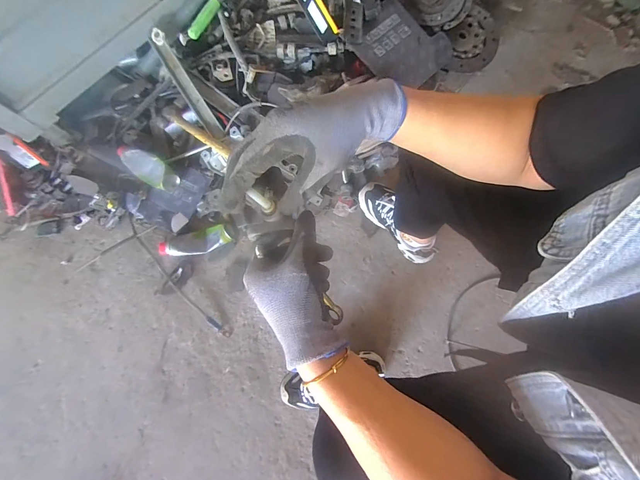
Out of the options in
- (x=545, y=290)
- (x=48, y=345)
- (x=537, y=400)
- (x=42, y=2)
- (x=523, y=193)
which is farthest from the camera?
(x=48, y=345)

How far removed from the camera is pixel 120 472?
0.712 m

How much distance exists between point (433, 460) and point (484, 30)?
3.676ft

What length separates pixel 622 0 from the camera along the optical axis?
0.963m

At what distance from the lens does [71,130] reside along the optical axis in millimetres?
847

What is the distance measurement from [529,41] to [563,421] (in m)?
1.212

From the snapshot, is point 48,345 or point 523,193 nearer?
point 523,193

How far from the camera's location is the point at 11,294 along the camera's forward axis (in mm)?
805

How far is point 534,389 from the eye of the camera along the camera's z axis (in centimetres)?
24.7

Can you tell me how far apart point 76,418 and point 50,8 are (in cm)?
97.6

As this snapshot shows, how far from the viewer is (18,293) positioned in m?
0.807

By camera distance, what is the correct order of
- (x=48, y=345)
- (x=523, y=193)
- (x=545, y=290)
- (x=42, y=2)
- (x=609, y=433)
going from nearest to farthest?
(x=609, y=433)
(x=545, y=290)
(x=523, y=193)
(x=42, y=2)
(x=48, y=345)

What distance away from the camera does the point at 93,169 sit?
0.827 m

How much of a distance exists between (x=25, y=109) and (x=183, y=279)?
1.847 ft

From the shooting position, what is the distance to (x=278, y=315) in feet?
0.842

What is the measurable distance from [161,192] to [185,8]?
0.538 metres

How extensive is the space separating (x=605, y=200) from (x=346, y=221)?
66.1 centimetres

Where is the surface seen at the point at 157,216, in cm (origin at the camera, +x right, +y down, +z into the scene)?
(-44.3, -6.4, 80.1)

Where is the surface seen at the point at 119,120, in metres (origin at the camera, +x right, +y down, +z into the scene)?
(-0.589, -0.350, 0.866)

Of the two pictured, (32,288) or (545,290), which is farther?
(32,288)

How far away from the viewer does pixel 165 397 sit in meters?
0.755

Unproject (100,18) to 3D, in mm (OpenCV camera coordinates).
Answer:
(-549, -553, 736)

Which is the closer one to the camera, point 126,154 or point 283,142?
point 283,142
